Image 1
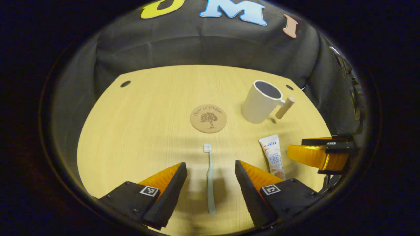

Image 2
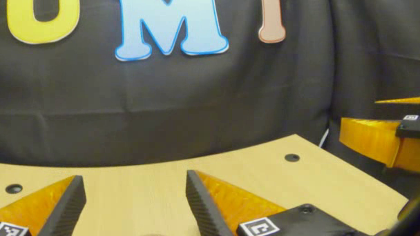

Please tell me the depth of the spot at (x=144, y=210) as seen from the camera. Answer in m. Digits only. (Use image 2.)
0.513
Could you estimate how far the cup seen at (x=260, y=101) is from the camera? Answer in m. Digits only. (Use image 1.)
0.219
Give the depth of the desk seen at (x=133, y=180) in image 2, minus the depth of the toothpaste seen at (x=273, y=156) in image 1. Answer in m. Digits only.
0.453
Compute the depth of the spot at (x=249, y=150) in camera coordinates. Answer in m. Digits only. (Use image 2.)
0.892
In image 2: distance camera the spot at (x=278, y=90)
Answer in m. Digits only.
0.965
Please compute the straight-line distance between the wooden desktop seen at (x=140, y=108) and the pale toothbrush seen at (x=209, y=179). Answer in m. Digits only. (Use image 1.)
0.286
